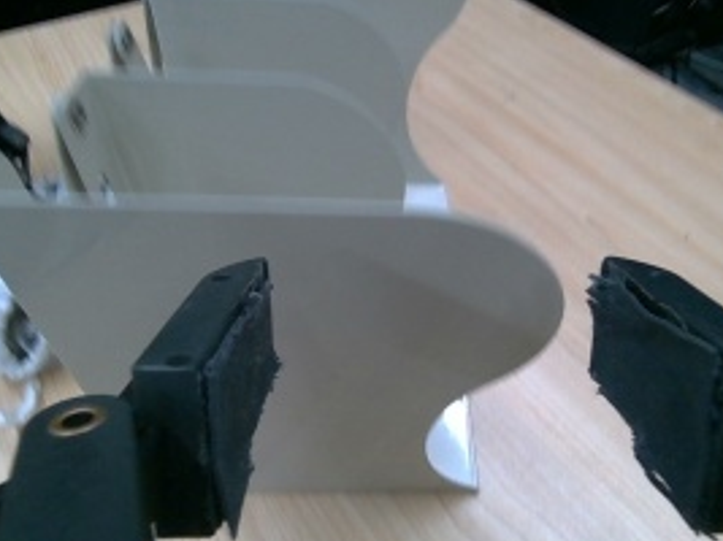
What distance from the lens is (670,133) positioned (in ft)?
1.389

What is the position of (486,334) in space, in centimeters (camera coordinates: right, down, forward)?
(3.4, 1.7, 15.8)

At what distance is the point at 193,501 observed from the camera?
0.071 metres

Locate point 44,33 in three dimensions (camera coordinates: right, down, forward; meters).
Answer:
(-0.265, -0.199, 0.495)

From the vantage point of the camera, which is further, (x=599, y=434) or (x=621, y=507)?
(x=599, y=434)

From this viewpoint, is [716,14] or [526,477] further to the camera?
[716,14]

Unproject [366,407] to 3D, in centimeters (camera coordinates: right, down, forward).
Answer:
(0.2, 4.4, 19.3)

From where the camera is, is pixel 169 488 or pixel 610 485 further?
pixel 610 485

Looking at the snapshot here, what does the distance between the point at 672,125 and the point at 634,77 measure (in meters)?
0.069

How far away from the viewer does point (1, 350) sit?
27.3 cm

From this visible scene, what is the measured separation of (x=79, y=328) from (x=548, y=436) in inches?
8.04

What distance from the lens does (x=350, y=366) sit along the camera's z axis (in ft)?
0.571

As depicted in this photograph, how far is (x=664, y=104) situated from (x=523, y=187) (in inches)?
6.60

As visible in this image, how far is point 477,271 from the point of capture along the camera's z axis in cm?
13.9

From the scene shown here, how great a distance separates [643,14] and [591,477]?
1.565 m

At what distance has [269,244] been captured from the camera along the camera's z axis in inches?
5.31

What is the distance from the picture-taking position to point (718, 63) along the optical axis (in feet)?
5.694

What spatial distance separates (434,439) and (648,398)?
19.5 cm

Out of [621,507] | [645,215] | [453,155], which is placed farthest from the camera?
[453,155]

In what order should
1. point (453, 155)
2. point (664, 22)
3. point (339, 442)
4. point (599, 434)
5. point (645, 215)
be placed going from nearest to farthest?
1. point (339, 442)
2. point (599, 434)
3. point (645, 215)
4. point (453, 155)
5. point (664, 22)

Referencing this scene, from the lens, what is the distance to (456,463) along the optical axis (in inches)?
10.29

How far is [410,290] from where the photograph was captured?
14.5 centimetres

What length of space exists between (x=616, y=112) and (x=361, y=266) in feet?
1.245
